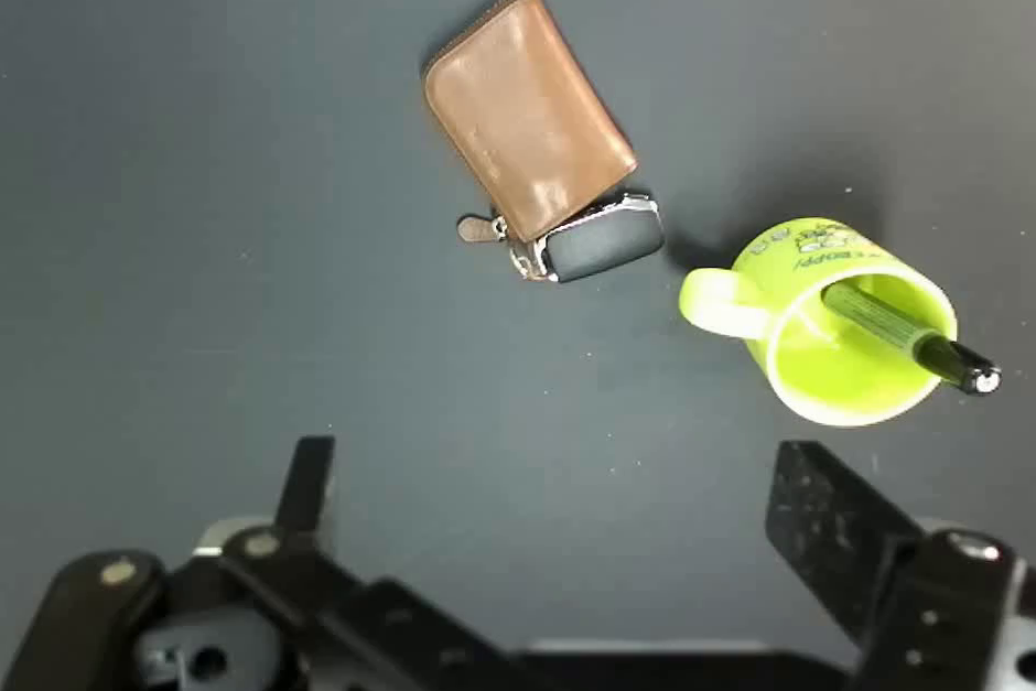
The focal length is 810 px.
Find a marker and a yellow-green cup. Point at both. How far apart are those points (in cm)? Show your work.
Marker: at (945, 357), depth ≈ 37.4 cm
Yellow-green cup: at (841, 377), depth ≈ 45.8 cm
Gap in the image plane ≈ 1.0 cm
Depth gap = 45.8 - 37.4 = 8.4 cm
Total distance = √(gap in the image plane² + depth gap²) = √(1.0² + 8.4²) = 8.5 cm
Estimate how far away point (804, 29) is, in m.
0.426
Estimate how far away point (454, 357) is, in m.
0.531
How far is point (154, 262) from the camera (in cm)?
52.3
